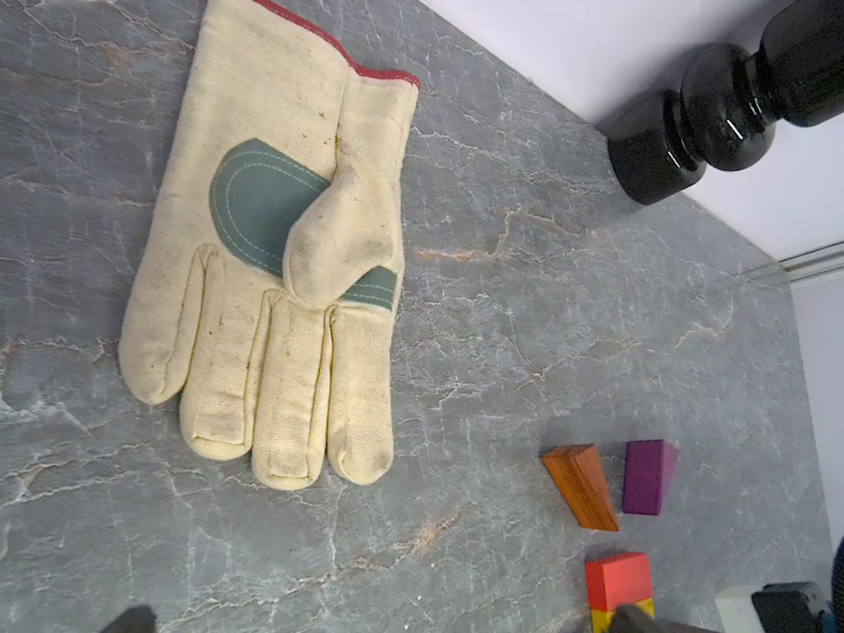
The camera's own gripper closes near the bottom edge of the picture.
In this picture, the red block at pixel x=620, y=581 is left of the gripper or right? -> right
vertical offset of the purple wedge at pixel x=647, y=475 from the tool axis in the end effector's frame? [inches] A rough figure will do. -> down 6 inches
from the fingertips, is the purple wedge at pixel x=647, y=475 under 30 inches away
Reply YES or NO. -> YES
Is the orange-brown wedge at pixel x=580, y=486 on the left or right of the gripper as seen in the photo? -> right
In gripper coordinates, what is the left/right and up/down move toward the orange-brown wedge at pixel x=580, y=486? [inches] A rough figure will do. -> right 6 inches, down 5 inches
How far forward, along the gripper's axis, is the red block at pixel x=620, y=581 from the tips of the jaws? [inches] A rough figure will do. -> 7 inches
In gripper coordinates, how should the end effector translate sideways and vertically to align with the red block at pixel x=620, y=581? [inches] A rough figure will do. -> right 7 inches, down 8 inches
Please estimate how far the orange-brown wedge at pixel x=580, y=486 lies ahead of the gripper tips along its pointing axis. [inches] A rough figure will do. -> 8 inches
